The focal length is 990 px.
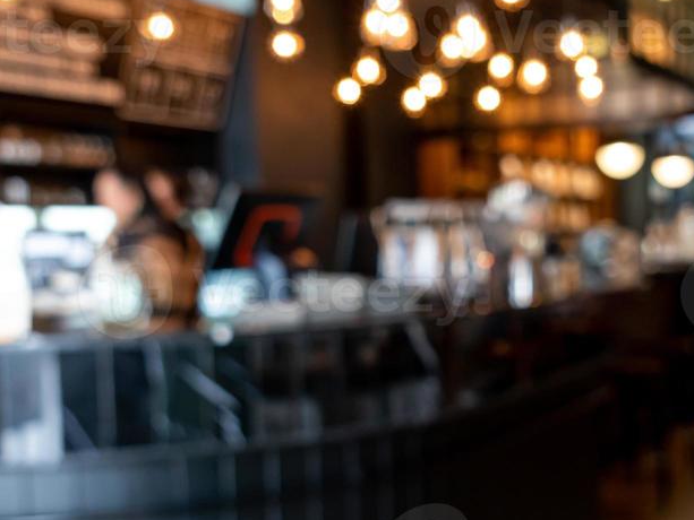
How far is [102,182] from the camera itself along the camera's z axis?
3.63 meters

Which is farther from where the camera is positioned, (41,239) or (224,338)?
(41,239)

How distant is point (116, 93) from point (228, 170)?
40.7 inches

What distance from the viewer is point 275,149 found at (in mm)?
7437

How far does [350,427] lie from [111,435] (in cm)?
62

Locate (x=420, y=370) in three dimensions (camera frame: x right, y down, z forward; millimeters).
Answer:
(221, 329, 2918)

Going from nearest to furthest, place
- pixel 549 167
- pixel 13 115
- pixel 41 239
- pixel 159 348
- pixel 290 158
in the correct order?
pixel 159 348 < pixel 41 239 < pixel 13 115 < pixel 290 158 < pixel 549 167

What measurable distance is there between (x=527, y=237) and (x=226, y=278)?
1.46m

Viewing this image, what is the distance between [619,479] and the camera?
5.90m

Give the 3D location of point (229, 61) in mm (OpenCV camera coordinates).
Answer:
(-802, -1401, 7363)

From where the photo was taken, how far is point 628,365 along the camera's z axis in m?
5.64

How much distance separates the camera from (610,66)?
8557 millimetres

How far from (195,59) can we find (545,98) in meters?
4.85

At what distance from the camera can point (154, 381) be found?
100 inches

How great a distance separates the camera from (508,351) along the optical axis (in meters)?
3.35

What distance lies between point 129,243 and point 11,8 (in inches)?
126

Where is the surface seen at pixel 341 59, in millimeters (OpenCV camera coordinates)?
(-15, -1532, 7800)

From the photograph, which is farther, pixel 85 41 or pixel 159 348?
pixel 85 41

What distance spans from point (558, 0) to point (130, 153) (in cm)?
308

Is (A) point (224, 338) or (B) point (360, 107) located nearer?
(A) point (224, 338)

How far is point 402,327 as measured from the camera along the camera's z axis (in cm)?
287

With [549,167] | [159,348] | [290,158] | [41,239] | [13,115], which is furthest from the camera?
[549,167]

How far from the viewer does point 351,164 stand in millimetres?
8207
